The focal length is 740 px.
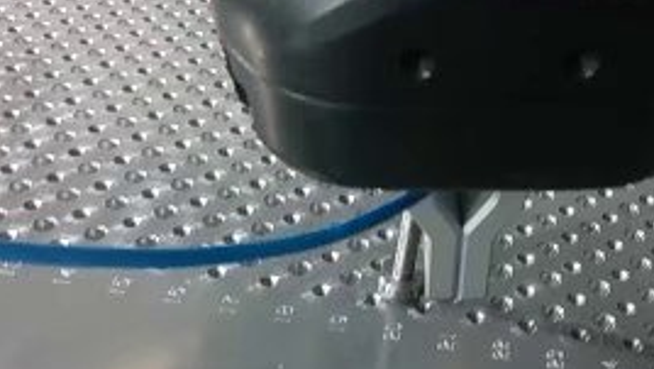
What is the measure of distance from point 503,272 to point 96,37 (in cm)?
26.4

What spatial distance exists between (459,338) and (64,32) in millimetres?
290

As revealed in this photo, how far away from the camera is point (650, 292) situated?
0.29 metres

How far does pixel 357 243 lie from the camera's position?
306 mm

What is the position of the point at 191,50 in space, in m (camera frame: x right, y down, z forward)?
(-0.074, -0.074, 0.430)

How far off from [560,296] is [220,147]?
0.553ft

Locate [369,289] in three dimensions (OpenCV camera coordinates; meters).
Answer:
(0.016, 0.040, 0.282)

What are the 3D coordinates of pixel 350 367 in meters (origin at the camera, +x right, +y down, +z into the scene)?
(0.008, 0.062, 0.249)

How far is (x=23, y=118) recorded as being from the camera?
0.36 metres

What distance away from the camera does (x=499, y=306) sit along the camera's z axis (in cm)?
28.3

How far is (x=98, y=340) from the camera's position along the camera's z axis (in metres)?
0.25

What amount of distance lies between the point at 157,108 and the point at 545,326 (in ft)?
0.71

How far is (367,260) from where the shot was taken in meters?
0.29

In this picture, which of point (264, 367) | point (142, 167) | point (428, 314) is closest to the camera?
point (264, 367)

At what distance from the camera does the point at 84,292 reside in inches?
10.70

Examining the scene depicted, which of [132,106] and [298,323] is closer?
[298,323]

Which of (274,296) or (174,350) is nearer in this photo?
(174,350)

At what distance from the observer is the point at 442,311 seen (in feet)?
0.90

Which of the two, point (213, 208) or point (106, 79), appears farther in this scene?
point (106, 79)

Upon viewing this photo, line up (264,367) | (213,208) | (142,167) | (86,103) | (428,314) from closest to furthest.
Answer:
1. (264,367)
2. (428,314)
3. (213,208)
4. (142,167)
5. (86,103)

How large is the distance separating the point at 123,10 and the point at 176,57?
6.5 cm

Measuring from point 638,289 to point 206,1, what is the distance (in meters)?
0.32

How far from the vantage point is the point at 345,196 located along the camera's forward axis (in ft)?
1.08
